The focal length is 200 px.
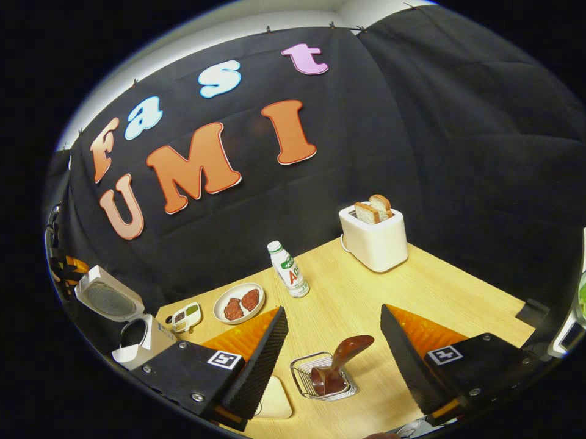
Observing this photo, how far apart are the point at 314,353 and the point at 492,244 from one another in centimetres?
80.1

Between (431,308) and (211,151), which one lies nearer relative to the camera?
(431,308)

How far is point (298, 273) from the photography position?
487 mm

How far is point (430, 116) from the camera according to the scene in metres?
0.565

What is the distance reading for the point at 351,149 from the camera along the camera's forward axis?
0.750m

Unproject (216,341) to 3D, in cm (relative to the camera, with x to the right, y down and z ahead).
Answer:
(-5.1, 8.1, 8.9)

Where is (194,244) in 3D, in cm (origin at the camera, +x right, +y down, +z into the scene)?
(-43.6, 11.7, 76.9)

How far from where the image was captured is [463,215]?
1.946ft

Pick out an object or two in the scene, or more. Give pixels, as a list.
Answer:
- wire chopstick holder (323, 384)
- wooden spoon (342, 360)

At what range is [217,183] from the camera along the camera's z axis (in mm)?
713

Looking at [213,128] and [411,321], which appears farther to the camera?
[213,128]

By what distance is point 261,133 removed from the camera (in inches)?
26.92

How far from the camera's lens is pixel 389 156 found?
0.778 metres

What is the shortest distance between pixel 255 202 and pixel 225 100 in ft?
1.667

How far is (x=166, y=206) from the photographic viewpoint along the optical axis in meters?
0.705

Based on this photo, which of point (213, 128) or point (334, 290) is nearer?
point (334, 290)

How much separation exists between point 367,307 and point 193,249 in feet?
2.406

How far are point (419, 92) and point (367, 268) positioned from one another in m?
0.871
